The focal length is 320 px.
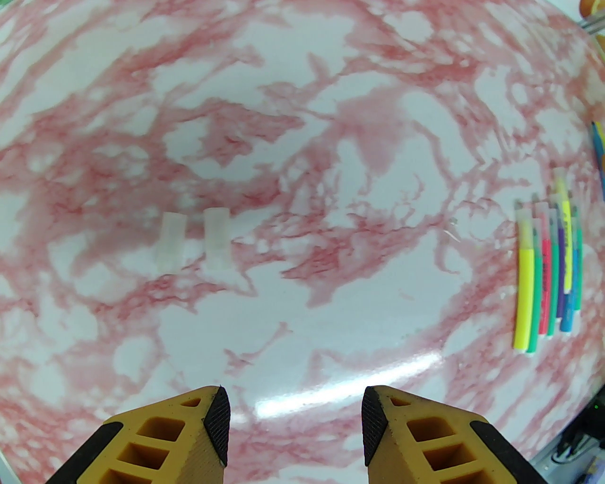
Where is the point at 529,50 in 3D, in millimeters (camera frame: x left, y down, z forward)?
(-286, -235, 241)

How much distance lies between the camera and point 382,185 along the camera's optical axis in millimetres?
208

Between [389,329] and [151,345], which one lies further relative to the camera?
[389,329]

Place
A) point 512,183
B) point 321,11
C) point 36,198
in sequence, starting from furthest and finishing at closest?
point 512,183
point 321,11
point 36,198

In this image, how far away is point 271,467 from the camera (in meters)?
0.199

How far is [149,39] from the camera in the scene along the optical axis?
0.179 meters

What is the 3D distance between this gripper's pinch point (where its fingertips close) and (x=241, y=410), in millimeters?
127

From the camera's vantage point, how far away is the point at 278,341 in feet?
0.651

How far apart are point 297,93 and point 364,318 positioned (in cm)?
15.7

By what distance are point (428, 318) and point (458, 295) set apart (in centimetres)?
3.2

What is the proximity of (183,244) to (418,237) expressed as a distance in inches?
6.16

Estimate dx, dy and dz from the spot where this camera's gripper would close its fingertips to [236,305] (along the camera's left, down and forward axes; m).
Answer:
(0.031, -0.008, 0.102)

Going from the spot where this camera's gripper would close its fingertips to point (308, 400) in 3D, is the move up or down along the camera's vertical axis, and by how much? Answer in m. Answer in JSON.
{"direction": "down", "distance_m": 0.062}

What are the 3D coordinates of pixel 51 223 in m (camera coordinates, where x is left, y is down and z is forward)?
(0.168, -0.014, 0.172)

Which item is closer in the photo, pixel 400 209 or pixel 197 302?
pixel 197 302

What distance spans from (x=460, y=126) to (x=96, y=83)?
28.2 centimetres

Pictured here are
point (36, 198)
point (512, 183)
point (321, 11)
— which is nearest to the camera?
point (36, 198)

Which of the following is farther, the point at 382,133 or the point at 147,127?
the point at 382,133

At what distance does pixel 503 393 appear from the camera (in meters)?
0.235

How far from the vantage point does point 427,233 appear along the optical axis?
21.4 cm

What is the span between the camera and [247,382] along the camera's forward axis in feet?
0.642

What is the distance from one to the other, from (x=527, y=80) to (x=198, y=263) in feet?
1.222

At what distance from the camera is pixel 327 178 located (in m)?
0.202

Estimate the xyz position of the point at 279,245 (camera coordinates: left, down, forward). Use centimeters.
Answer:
(0.9, 0.1, 19.8)

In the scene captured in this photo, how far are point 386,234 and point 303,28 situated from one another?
0.538 ft

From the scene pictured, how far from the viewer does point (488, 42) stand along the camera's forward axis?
0.748 feet

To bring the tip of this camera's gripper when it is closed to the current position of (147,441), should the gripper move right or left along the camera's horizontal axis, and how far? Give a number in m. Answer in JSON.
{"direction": "left", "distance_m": 0.029}
